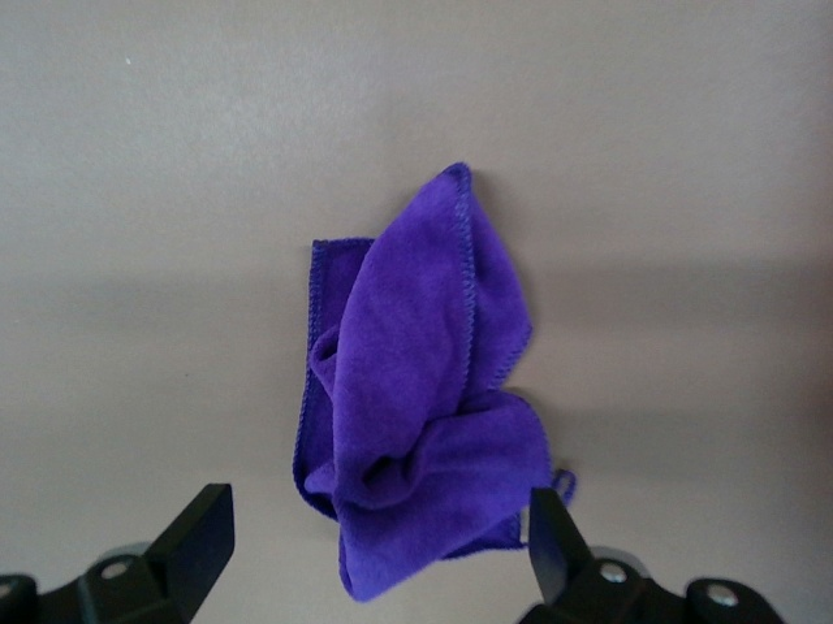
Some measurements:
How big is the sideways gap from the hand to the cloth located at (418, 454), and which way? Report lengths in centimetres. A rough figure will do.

Right by 1 cm

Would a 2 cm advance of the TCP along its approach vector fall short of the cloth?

Yes

